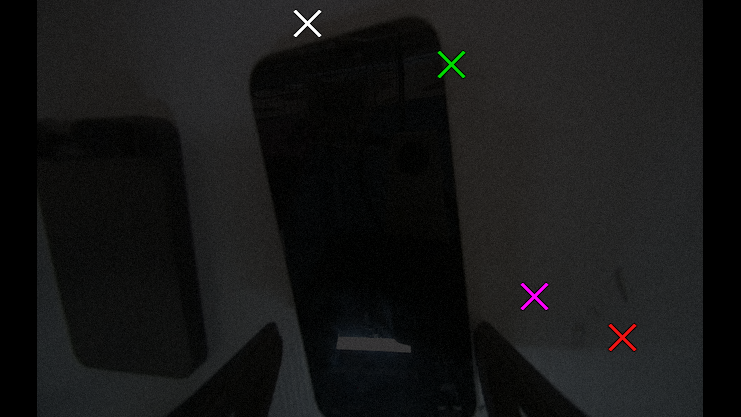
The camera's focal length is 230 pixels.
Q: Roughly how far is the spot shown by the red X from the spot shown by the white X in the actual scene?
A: approx. 167 mm
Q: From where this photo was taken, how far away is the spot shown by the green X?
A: approx. 85 mm
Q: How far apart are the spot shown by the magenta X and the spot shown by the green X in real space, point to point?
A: approx. 90 mm
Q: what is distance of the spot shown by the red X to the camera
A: approx. 90 mm
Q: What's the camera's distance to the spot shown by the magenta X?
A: approx. 93 mm
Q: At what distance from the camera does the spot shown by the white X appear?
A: approx. 90 mm
